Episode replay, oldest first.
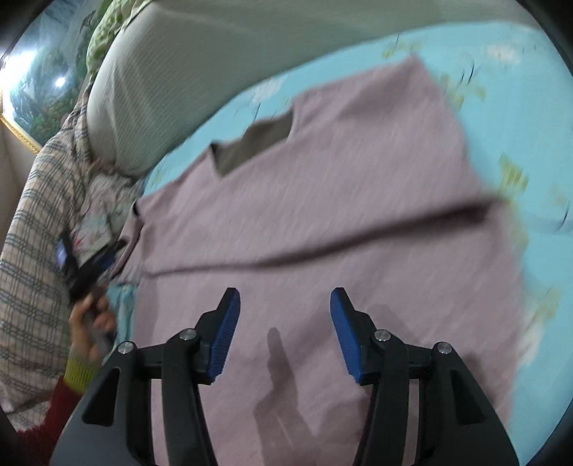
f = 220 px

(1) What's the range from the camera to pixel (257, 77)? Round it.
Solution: Approximately 0.33m
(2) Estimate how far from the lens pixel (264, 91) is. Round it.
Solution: Approximately 0.34m
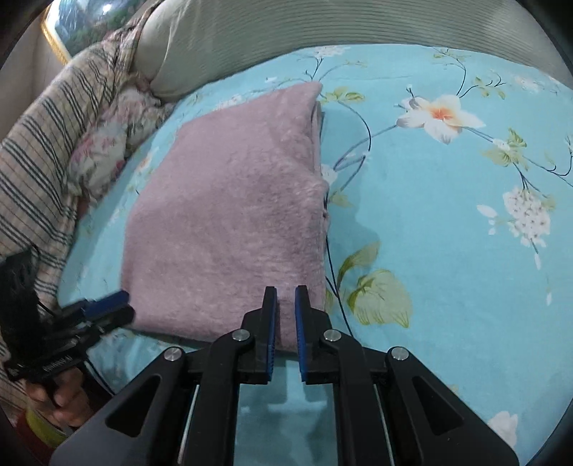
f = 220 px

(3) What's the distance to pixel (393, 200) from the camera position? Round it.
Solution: Approximately 0.15m
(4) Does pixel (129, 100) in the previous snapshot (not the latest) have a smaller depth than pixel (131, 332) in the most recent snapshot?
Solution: No
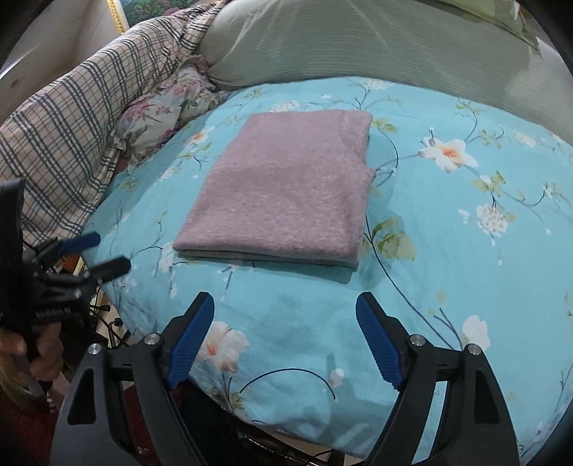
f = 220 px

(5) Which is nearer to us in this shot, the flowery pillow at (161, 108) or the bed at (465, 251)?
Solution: The bed
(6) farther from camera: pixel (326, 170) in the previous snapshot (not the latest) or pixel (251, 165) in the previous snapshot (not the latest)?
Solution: Pixel (326, 170) in the previous snapshot (not the latest)
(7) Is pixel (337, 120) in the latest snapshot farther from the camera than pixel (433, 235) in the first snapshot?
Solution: Yes
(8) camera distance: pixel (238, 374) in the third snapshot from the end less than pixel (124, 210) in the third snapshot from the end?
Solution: Yes
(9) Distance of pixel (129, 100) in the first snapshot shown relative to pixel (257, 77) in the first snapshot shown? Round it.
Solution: Approximately 0.32m
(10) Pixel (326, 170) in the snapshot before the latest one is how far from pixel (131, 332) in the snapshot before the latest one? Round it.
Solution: Approximately 0.27m
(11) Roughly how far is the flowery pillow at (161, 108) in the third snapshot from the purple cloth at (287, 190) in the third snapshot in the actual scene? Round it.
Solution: Approximately 0.61m
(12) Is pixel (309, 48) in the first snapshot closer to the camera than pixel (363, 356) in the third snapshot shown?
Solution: No
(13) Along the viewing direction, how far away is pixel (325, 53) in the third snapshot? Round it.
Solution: Approximately 0.44m
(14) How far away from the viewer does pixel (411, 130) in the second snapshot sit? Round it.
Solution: Approximately 0.19m
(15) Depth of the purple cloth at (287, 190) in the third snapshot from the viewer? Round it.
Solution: Approximately 0.24m
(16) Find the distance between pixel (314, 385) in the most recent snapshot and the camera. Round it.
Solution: Approximately 0.15m
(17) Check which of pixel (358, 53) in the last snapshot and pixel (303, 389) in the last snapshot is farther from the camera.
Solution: Pixel (358, 53) in the last snapshot
